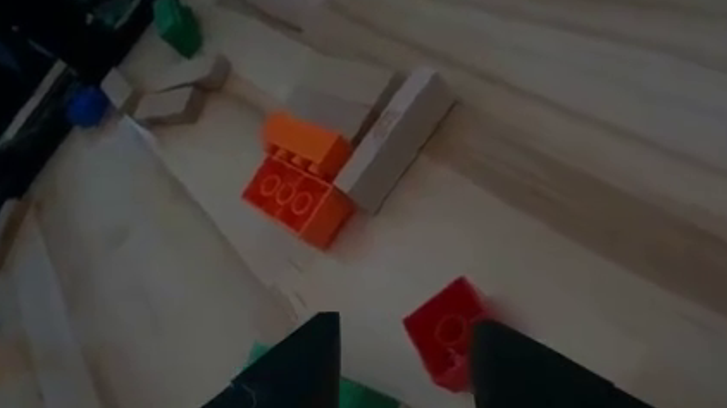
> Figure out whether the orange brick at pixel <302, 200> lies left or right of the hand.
left
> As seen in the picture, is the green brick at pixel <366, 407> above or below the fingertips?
below
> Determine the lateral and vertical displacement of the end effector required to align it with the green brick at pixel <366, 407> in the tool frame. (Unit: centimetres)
left: 0.8 centimetres, down: 8.7 centimetres
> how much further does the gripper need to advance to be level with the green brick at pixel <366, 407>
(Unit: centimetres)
roughly 9.1 centimetres
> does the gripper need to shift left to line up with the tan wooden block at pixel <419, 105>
no
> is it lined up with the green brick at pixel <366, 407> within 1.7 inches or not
no
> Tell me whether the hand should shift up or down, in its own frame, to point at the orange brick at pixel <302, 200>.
down
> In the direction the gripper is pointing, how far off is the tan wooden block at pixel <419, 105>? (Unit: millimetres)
roughly 193 millimetres
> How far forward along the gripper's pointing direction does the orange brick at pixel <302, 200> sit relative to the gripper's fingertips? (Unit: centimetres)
roughly 19.5 centimetres
